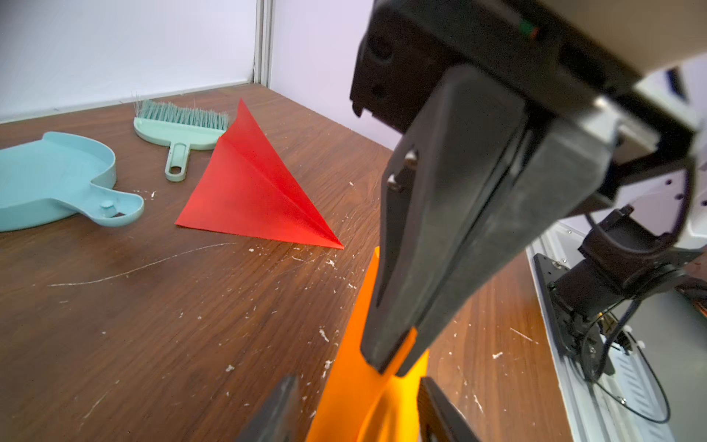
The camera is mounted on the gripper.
Operator: If the gripper pushed the brush seen at [185, 129] sideways away from itself, which way would the brush seen at [185, 129] slide, right or left, from the camera's view?
Robot: Left.
Operator: When listing objects in order starting from the image's left edge, does the brush seen at [185, 129] come before or after the gripper?
Robot: Before.
